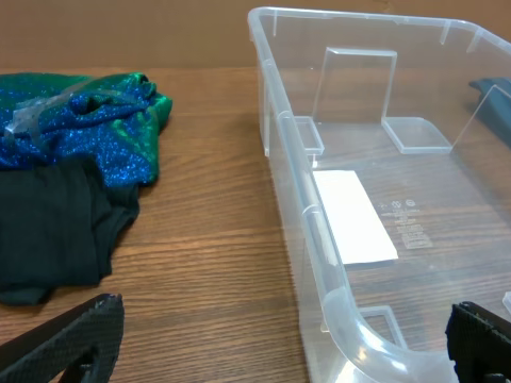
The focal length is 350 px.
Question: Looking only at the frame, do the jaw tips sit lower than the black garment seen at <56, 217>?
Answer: Yes.

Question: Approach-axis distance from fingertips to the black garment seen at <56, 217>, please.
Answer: Estimated 15.3cm.

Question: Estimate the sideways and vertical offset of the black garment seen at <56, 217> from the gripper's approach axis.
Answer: Move the gripper 17.5cm to the left and 5.9cm down.

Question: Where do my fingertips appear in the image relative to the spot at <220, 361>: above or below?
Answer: In the image, the fingertips are above the spot at <220, 361>.

